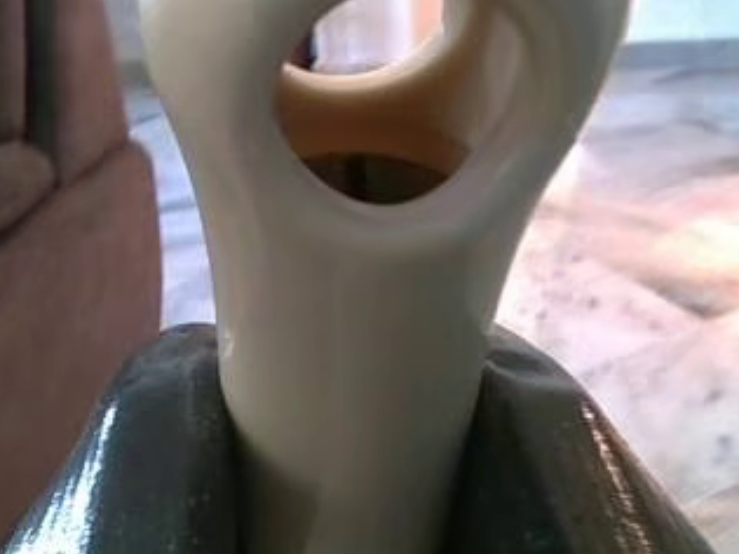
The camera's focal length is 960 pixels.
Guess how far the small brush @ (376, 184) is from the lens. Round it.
Roughly 8 cm.
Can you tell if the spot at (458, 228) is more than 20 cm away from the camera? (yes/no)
No.
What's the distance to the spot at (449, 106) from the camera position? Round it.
Roughly 7 cm.
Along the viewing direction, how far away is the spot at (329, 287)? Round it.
Roughly 6 cm.
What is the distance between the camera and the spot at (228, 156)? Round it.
Roughly 6 cm.
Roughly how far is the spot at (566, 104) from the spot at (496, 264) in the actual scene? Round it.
Roughly 1 cm.
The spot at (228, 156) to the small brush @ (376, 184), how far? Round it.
Roughly 2 cm.
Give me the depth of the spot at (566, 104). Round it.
Roughly 6 cm.
